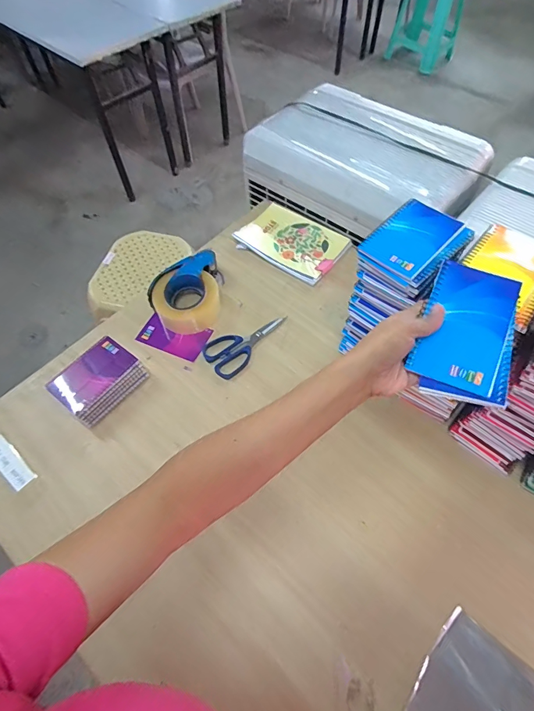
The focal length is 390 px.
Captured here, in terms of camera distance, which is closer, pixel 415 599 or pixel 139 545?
pixel 139 545

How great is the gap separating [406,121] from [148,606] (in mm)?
1212

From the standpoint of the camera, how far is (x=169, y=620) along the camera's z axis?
1.811ft

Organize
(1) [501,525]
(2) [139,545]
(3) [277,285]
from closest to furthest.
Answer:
1. (2) [139,545]
2. (1) [501,525]
3. (3) [277,285]

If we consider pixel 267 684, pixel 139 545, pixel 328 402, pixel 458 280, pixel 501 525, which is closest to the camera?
pixel 139 545

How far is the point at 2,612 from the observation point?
8.87 inches

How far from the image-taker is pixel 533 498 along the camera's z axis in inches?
24.27

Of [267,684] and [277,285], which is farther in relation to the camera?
[277,285]

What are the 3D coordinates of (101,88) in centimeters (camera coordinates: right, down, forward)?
(-97.9, -158.5, 233.4)

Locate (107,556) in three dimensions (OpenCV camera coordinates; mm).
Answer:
(-125, 158, 309)

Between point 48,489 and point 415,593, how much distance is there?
592 millimetres

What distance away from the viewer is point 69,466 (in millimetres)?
669

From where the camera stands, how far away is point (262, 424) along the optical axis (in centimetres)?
38.4

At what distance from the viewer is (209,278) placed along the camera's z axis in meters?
0.793

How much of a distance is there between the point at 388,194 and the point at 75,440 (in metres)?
0.780

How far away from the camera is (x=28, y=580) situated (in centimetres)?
24.9

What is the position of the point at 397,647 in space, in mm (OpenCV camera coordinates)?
(175, 394, 530)

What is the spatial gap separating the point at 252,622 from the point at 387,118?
3.807 feet

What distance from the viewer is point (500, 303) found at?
1.369ft

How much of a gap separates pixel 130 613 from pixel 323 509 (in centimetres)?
30.9

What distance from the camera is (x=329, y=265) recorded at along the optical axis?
2.910ft

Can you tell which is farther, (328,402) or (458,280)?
(458,280)

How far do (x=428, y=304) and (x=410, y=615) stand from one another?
436mm
